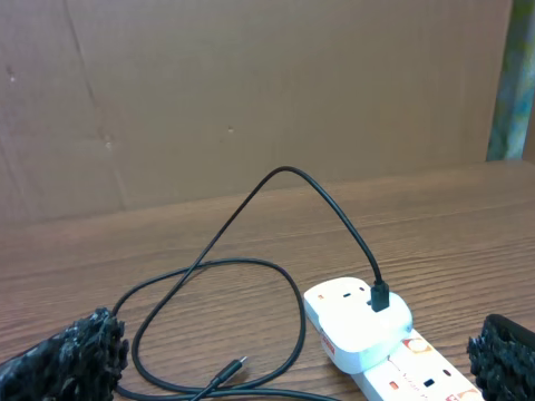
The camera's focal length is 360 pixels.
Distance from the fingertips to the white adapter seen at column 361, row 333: 7.3 in.
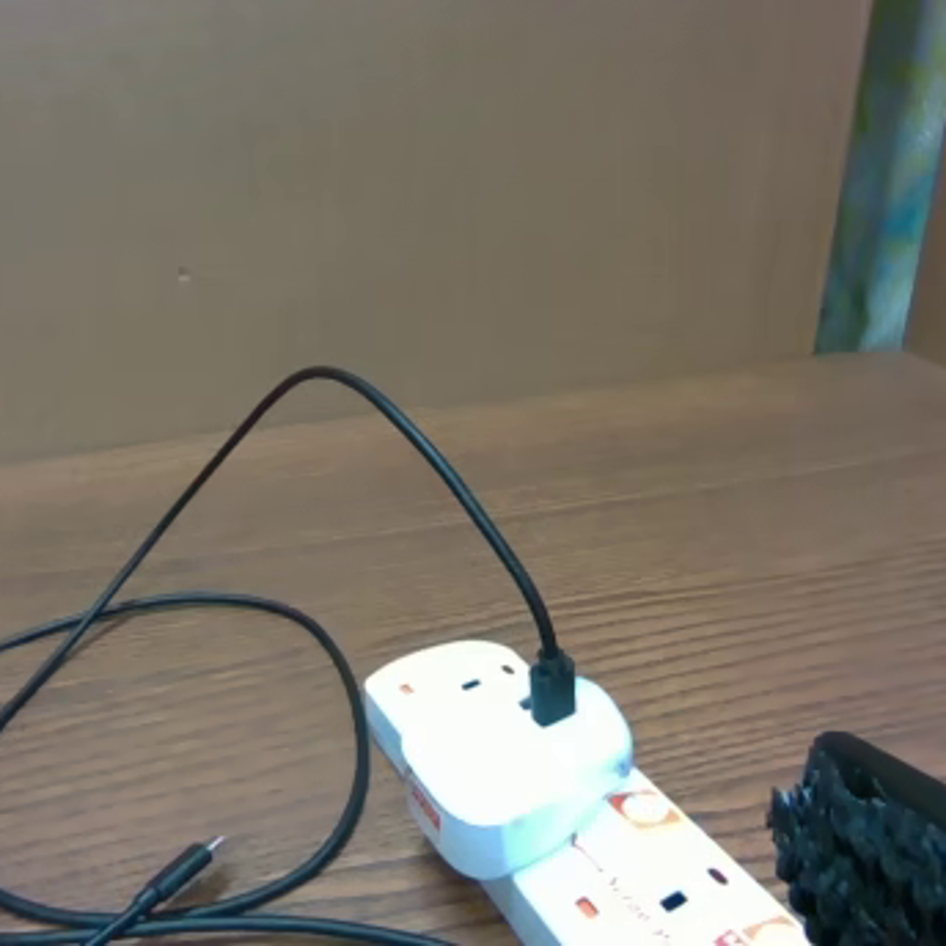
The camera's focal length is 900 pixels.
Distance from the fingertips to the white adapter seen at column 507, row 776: 7.3 in.
